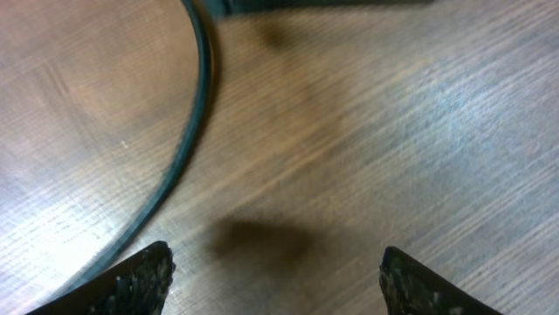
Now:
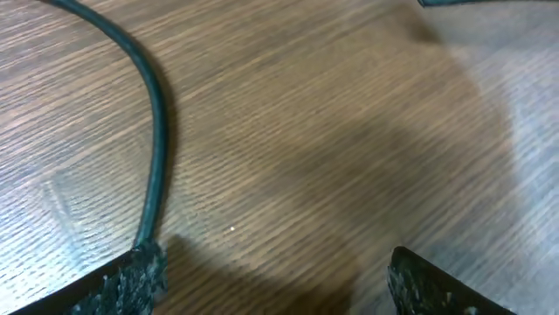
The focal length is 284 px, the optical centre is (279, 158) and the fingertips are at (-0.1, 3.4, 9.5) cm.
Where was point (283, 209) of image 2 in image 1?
[171, 132]
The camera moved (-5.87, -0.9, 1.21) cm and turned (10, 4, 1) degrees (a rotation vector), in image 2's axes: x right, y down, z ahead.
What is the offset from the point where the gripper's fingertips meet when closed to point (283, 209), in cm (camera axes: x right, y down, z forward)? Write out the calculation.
Same point in image 1: (171, 132)
Lens distortion: small
Corrected for the turn = (171, 132) rotated by (-10, -4, -1) degrees = (148, 184)
Parallax in x = 148 - 283 = -135 px
Pixels from centre = 148 - 279 = -131 px
Depth = (focal length * move right - pixels from centre * move ahead) / parallax = (284 * (-5.87) - (-131) * 1.21) / (-135) = (-1667.08 - (-158.51)) / (-135) = -1508.57 / (-135) = 11.2 cm
Right of the camera = (x - centre x) * depth / focal length = (283 - 279) * 11.2 / 284 = 0.2 cm
Down from the camera = (y - centre y) * depth / focal length = (209 - 158) * 11.2 / 284 = 2.0 cm
From the fingertips = (right, down, depth) - fingertips = (0.2, 2.0, 11.2) - (-0.1, 3.4, 9.5) = (0.3, -1.4, 1.7) cm
Would closing now pinch that exact spot? no
